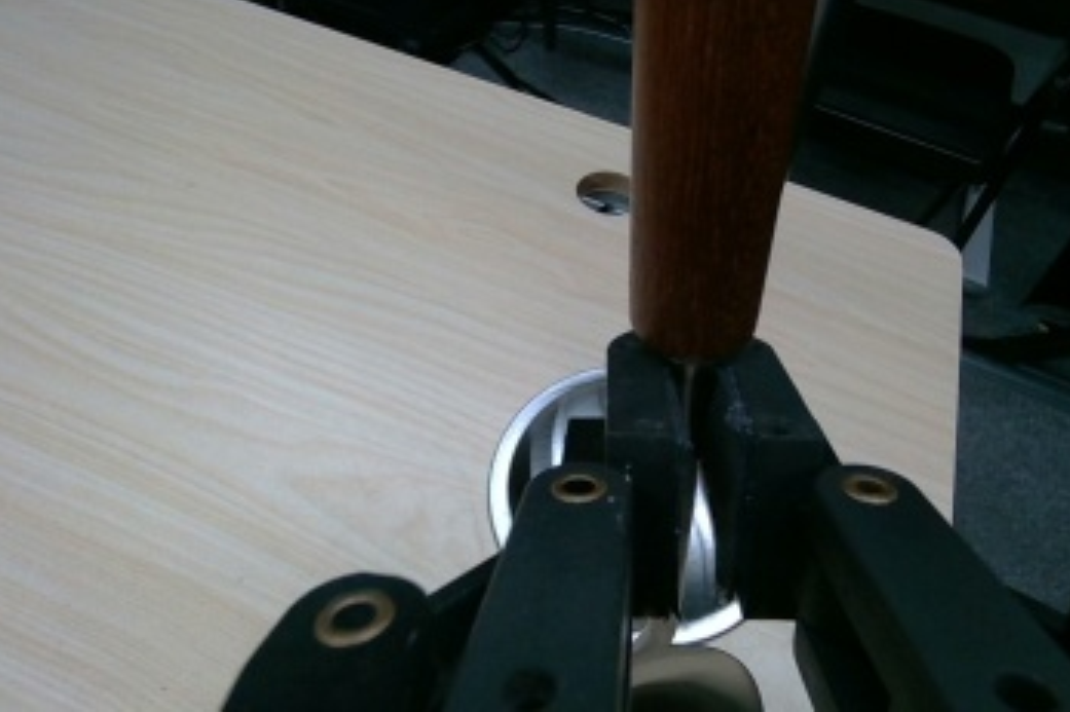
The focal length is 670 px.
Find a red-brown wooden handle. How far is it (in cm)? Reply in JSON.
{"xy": [723, 23], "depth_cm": 6.7}
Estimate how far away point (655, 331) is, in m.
0.095
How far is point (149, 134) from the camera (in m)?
0.446
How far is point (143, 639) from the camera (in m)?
0.256
